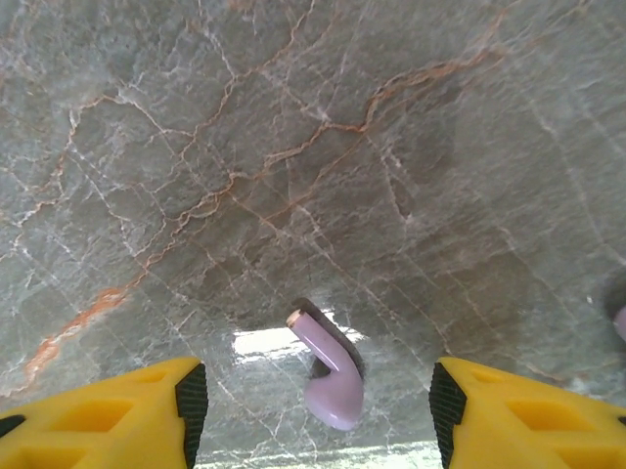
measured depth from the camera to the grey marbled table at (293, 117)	87 mm
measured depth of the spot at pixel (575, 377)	93 mm
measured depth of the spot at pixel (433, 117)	82 mm
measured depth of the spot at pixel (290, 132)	88 mm
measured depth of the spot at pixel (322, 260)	96 mm
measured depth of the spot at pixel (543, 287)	88 mm
